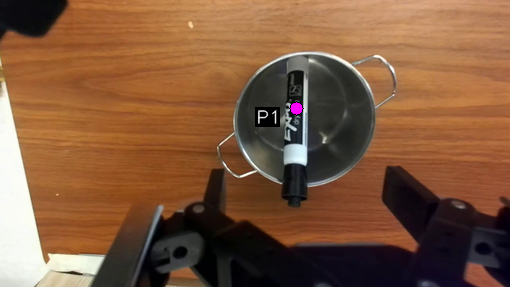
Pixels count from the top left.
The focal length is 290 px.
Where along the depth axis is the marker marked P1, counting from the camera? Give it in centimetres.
20.9 centimeters

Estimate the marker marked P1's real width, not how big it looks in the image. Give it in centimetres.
1.6 centimeters

